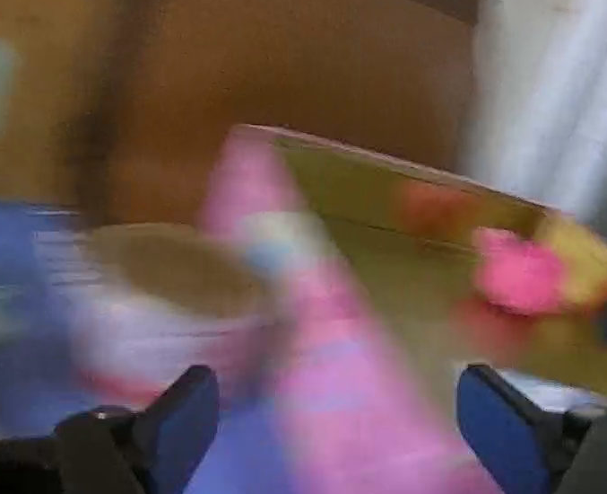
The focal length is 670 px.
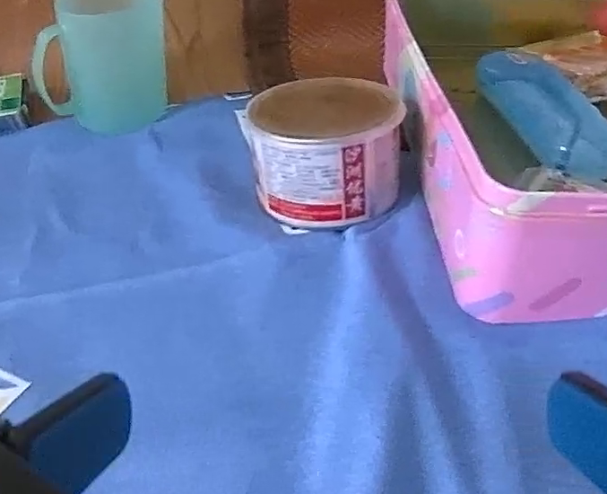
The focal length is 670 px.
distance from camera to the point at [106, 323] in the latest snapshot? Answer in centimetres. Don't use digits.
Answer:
Thirty-one centimetres.
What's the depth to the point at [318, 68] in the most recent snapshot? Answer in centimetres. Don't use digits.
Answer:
Fifty-five centimetres.
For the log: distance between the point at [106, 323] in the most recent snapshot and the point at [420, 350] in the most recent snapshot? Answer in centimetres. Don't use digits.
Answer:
Fifteen centimetres.
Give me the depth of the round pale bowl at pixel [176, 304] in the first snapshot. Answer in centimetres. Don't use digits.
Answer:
Twenty-six centimetres.
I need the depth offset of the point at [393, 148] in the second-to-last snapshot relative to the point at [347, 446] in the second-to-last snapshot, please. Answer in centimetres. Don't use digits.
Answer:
Thirty-three centimetres.
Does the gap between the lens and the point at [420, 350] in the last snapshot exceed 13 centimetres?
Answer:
Yes.
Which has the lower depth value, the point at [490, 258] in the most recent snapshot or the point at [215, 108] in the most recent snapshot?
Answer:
The point at [490, 258] in the most recent snapshot.
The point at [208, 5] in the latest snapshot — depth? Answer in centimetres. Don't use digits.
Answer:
Fifty-three centimetres.
